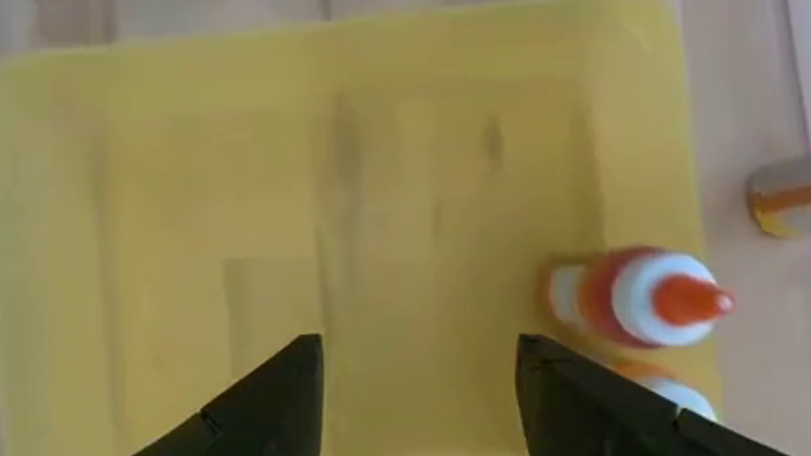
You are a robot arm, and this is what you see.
The off-center distance of the yellow tray seen at column 251, row 230 from the gripper centerline is 0.068 m left.
Looking down the gripper's axis, the fingertips are behind the yellow tray seen at column 251, row 230 by 0.171 m.
In the pointing direction, the distance still to close between the jaws and the orange bottle seen at column 640, row 296 is 0.065 m.
To line up with the orange bottle seen at column 640, row 296, the gripper must shift right.
